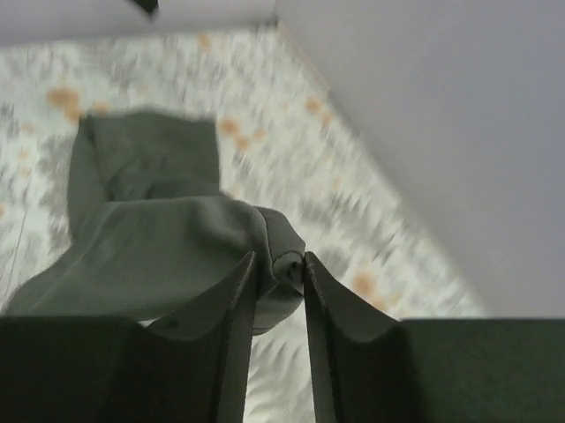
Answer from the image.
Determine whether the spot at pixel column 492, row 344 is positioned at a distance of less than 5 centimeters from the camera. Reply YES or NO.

YES

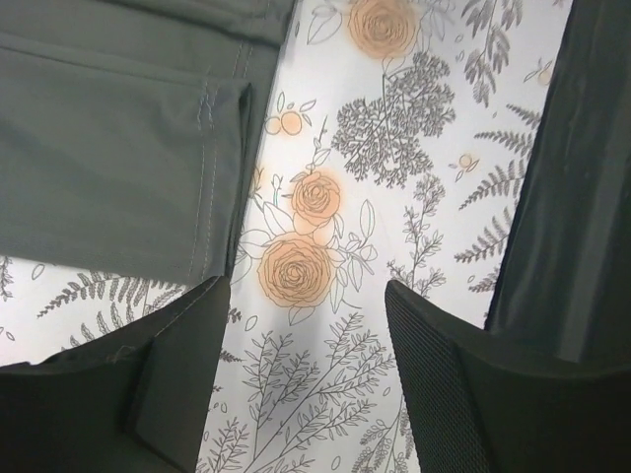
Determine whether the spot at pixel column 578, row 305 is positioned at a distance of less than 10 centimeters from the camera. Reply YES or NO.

NO

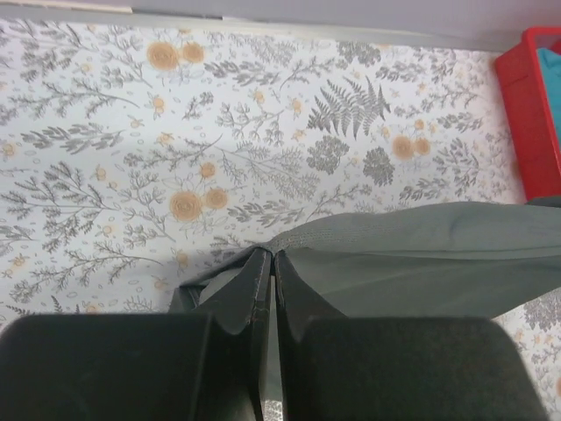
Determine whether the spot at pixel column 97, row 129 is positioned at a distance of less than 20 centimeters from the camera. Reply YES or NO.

NO

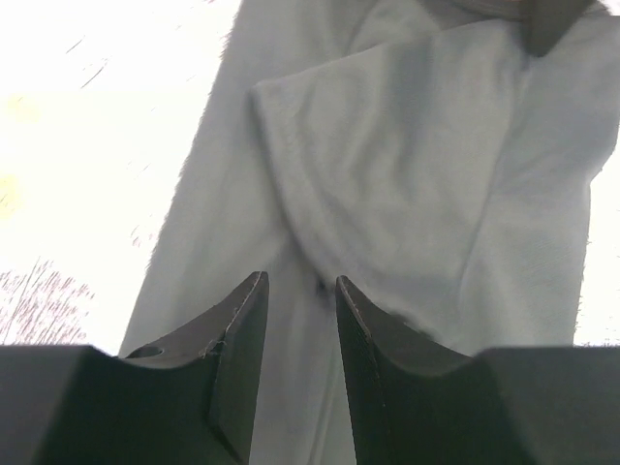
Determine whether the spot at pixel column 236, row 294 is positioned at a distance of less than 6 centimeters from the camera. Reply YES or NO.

NO

